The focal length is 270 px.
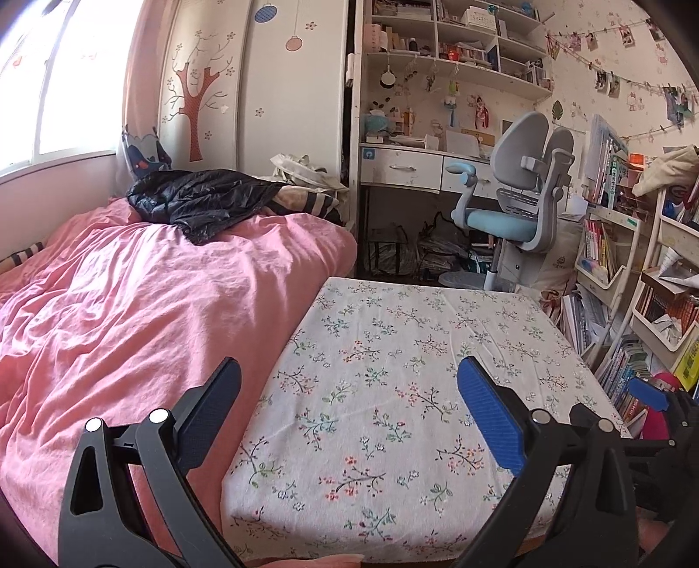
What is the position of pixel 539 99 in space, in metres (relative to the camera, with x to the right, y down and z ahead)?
(1.359, -1.309, 1.196)

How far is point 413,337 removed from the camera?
41.5 cm

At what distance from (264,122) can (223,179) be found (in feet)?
1.597

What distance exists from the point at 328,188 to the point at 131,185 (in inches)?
39.36

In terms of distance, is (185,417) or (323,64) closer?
(185,417)

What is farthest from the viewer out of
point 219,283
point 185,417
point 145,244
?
point 145,244

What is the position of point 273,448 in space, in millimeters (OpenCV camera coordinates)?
(-73, 160, 220)

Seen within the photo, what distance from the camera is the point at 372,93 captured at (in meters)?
1.460

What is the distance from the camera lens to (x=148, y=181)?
93.3 cm

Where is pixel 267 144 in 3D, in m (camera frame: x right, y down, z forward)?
(-0.417, -0.720, 1.216)

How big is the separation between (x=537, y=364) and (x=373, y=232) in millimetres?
1597

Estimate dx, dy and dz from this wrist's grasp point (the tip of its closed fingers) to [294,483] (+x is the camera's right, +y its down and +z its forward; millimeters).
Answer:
(-48, 143, 58)

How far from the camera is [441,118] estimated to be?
1.474 m

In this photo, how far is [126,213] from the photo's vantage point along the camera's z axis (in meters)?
0.833

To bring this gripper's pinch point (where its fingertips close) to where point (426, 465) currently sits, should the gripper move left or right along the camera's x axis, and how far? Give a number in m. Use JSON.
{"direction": "right", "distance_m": 0.076}

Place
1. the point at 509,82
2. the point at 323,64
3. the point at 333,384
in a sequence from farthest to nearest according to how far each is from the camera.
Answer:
1. the point at 509,82
2. the point at 323,64
3. the point at 333,384

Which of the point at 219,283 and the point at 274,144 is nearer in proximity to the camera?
the point at 219,283

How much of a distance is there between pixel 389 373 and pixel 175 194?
1.104 m

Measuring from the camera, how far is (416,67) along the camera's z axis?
4.003 ft

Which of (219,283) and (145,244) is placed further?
(145,244)

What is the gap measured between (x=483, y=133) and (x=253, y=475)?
6.702 feet

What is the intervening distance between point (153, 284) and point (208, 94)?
1.364 meters

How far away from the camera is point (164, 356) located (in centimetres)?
25.2

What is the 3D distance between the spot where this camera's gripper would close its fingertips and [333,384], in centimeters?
20.5

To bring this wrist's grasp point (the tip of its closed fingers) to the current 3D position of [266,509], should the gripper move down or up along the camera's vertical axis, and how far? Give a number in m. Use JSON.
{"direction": "down", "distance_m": 0.155}

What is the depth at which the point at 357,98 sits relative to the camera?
1.033 m

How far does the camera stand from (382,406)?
0.286 metres
